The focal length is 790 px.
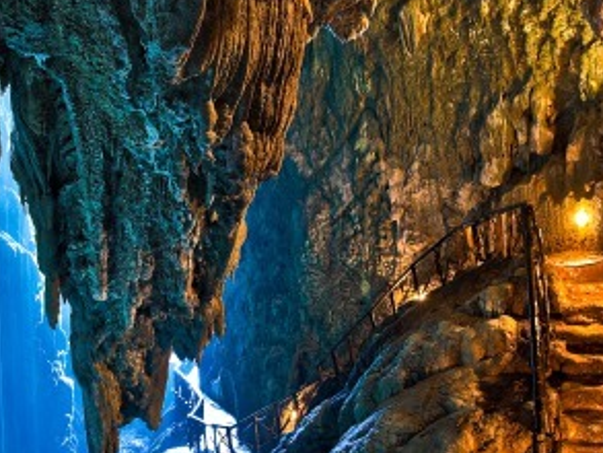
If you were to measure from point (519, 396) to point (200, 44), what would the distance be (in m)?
5.90

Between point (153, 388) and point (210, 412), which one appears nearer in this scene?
point (153, 388)

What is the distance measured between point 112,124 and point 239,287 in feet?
49.0

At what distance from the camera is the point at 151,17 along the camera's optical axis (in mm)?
6535

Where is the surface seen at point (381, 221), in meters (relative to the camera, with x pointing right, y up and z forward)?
(1.46, 0.06, 16.36)

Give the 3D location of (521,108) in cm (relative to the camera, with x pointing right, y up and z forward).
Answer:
(354, 193, 1477)

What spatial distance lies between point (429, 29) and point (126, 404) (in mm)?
9274

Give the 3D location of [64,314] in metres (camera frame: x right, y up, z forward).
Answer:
(-16.43, -6.03, 53.15)

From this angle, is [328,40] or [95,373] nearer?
[95,373]

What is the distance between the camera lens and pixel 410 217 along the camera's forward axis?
52.5 ft

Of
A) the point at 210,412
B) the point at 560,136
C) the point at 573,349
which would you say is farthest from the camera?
the point at 210,412

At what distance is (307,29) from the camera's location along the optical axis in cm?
835

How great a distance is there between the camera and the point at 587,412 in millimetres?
9679

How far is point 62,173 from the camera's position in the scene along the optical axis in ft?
28.6

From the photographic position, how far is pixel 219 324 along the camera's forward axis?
9618 millimetres

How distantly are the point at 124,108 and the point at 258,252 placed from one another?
13.6 meters

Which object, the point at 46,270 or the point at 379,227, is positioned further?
the point at 379,227

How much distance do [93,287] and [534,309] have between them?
4961mm

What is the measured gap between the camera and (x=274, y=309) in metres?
19.5

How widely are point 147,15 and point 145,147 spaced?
1768mm

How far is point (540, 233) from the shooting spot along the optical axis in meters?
13.3

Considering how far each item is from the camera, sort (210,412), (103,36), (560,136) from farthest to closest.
(210,412) → (560,136) → (103,36)

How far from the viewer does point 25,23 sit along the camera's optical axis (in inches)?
287
